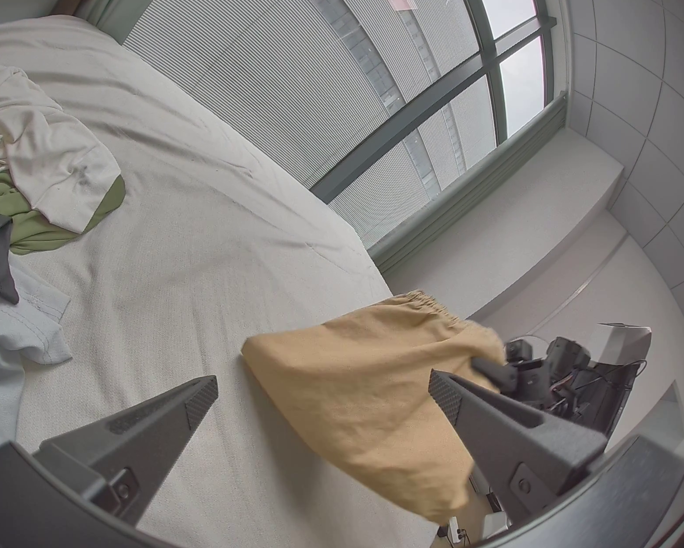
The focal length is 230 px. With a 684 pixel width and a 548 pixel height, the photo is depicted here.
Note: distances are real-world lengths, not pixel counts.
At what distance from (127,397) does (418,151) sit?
173.9 centimetres

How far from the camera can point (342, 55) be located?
0.86 m

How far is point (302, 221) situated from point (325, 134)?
76.4 centimetres

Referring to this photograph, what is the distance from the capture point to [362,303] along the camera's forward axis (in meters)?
0.74

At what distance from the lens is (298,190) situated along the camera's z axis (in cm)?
101.9

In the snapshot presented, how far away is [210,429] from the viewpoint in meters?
0.17

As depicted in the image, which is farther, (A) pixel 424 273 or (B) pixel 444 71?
(A) pixel 424 273

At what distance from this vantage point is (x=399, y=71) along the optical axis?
1.03 metres

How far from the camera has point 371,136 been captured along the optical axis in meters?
1.29

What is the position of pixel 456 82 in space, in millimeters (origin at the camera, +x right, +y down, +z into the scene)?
(750, -1178, 1077)

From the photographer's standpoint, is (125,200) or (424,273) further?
(424,273)

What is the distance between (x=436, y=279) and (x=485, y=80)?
1.67m

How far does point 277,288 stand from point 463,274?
1.94m

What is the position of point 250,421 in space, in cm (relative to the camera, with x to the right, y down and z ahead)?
(-9.3, 15.8, 20.6)

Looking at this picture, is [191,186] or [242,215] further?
[242,215]

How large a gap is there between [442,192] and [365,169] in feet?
2.56

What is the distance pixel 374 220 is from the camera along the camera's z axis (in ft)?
5.71

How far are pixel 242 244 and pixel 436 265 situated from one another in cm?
195.6

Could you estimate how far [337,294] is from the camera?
0.61 metres

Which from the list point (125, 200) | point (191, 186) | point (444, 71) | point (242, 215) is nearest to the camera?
point (125, 200)

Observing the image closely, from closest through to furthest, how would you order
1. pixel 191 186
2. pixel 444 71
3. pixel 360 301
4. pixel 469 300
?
pixel 191 186 < pixel 360 301 < pixel 444 71 < pixel 469 300

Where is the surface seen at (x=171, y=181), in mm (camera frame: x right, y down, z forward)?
(-285, -155, 301)

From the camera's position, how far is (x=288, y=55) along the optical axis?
769mm
